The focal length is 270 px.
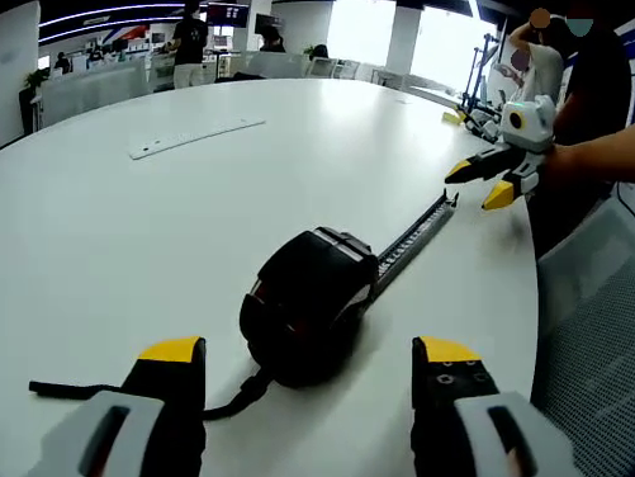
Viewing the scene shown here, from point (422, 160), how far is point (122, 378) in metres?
0.571

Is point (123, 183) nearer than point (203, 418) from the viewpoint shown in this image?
No

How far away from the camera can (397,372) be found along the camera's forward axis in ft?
0.541

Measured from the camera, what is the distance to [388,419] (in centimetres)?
13.7

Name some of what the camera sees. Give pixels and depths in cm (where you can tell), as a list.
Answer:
- case (304, 302): 11.8 cm
- grey mesh chair (616, 330)

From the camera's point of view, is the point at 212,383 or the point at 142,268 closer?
the point at 212,383

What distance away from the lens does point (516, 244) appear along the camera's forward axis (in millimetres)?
312

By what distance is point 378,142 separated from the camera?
54.2cm

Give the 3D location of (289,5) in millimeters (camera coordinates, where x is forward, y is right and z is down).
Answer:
(4860, -750, -5843)

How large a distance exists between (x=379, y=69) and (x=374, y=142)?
17.670 feet

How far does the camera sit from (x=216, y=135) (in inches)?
17.93

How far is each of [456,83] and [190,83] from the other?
4.501 m

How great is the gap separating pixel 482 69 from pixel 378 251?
84.82 inches

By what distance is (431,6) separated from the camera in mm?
3547

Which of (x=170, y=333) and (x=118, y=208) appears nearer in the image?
(x=170, y=333)

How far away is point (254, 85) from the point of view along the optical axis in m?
0.975

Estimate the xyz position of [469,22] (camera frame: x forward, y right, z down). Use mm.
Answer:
(3305, 2989, -4174)

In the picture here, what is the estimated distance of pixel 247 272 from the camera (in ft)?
0.715
